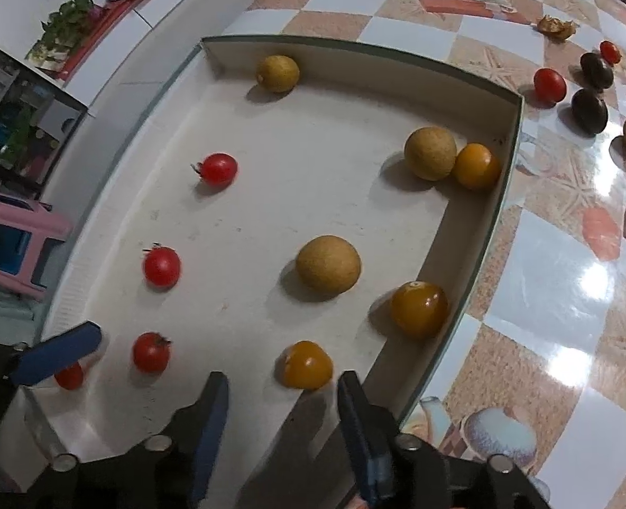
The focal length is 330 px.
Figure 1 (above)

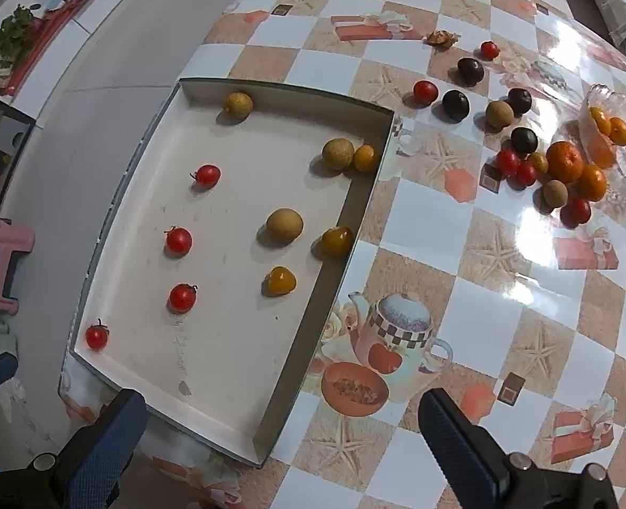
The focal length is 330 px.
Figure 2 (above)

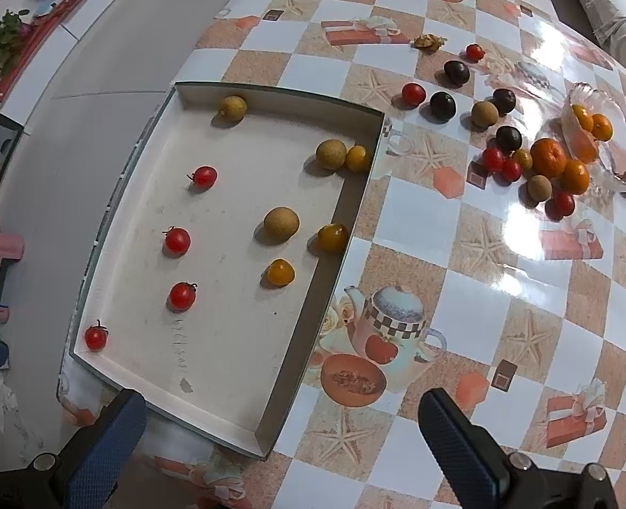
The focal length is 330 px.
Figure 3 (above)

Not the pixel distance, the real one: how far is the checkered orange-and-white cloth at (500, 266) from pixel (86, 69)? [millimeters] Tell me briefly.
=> Somewhere around 1786mm.
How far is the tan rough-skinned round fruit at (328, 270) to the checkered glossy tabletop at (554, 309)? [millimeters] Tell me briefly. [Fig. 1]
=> ~110mm
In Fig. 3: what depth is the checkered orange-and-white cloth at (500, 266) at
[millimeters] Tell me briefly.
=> I'd say 248mm.
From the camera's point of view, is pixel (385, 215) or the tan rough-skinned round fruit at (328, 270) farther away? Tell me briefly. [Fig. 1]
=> Pixel (385, 215) is further away.
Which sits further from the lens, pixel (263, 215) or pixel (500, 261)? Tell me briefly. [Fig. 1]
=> That would be pixel (263, 215).
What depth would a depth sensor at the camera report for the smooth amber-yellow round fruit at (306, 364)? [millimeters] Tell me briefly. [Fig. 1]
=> Roughly 124mm from the viewpoint.
